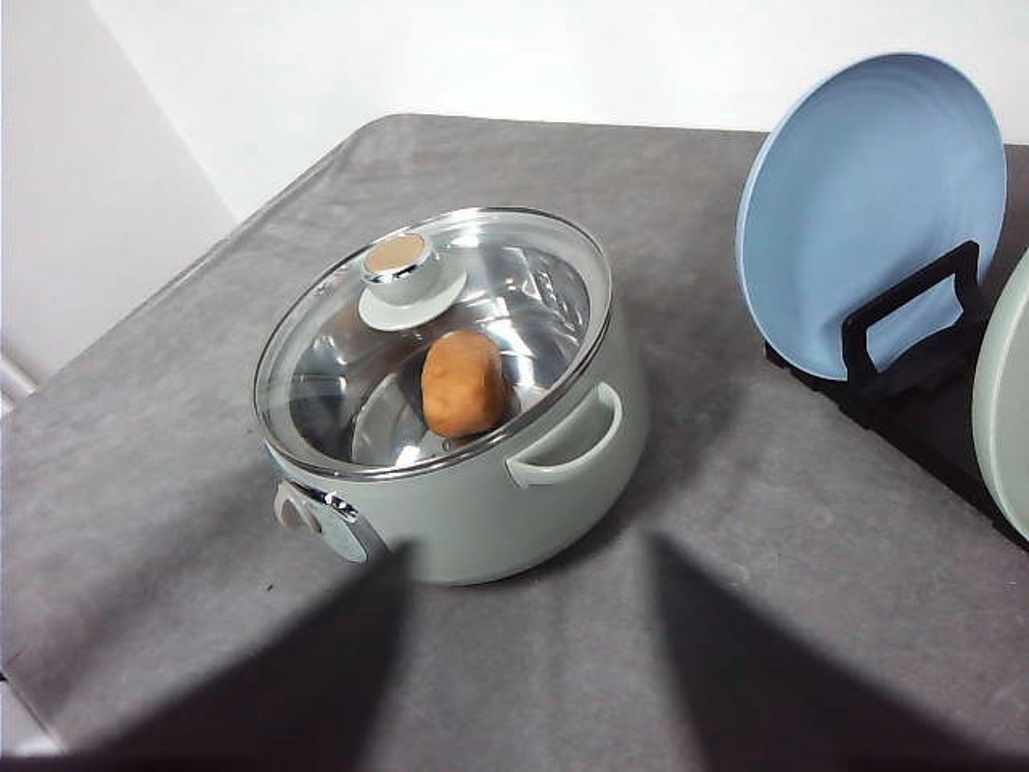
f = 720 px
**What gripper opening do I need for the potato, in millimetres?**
56

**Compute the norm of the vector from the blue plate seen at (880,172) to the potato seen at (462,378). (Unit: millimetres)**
300

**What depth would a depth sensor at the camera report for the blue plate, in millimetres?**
469

